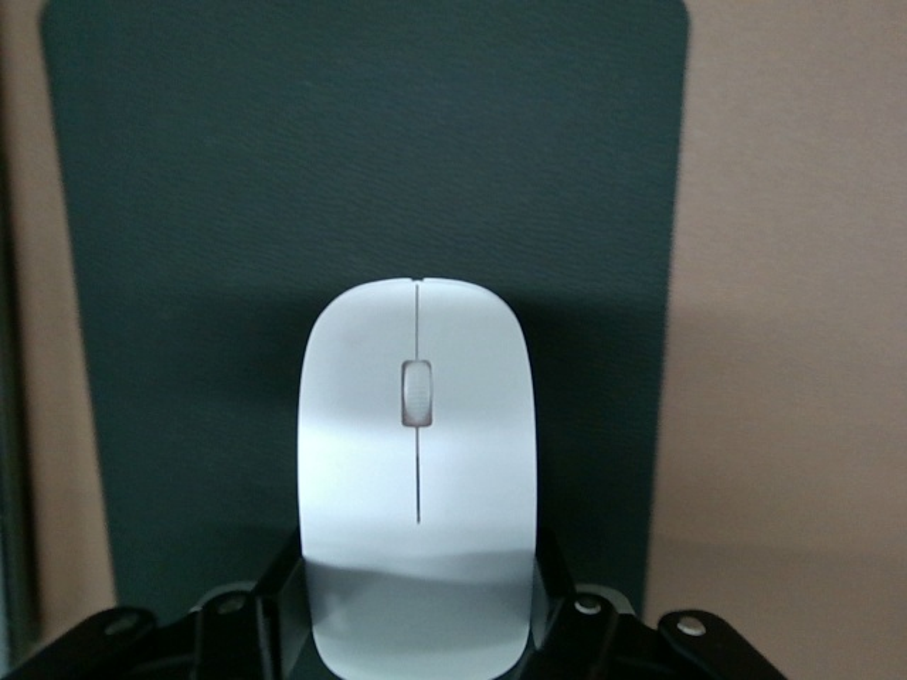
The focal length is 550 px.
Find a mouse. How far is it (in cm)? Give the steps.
Location: (420, 496)
Edge pixels: (298, 478), (536, 478)
Span in pixels = 536 − 298 = 238 px
Physical span ≈ 5.6 cm
Depth = focal length × physical span ÷ span in pixels = 550 × 5.6 ÷ 238 = 12.9 cm
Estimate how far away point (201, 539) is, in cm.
16.4
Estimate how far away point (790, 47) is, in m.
0.14
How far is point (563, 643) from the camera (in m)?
0.10
